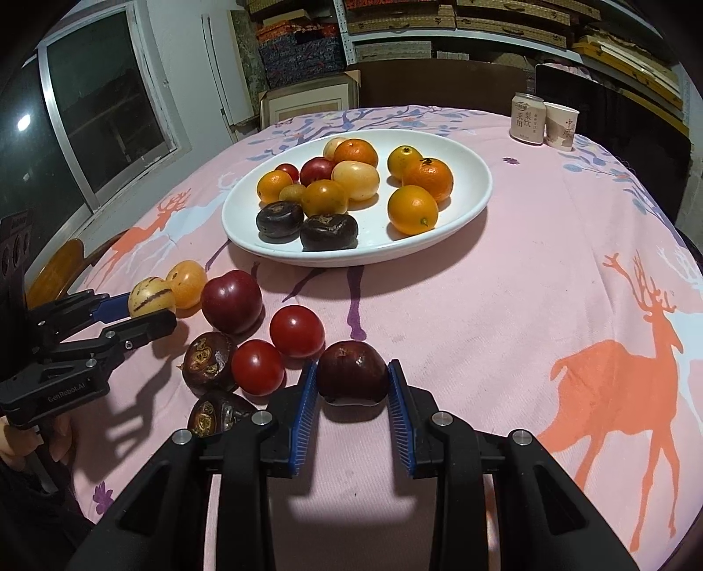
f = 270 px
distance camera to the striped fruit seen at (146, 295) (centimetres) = 14.1
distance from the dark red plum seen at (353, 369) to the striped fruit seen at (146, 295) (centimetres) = 14.5
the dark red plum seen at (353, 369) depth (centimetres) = 10.6
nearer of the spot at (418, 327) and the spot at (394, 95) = spot at (418, 327)
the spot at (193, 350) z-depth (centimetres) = 14.3
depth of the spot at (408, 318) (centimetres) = 15.9
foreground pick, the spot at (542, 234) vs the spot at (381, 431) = spot at (381, 431)
